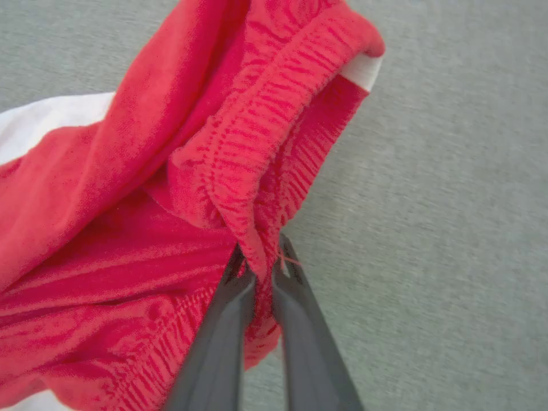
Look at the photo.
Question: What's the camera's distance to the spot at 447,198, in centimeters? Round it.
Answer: I'd say 15 cm.

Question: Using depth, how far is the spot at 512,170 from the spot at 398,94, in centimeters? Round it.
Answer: The distance is about 7 cm.

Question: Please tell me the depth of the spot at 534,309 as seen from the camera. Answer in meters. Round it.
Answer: Maybe 0.14 m.

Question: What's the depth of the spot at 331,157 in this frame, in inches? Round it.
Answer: Depth: 6 in.

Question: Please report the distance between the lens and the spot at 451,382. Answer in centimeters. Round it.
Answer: Approximately 13 cm.

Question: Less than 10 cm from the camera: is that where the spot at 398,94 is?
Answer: No.

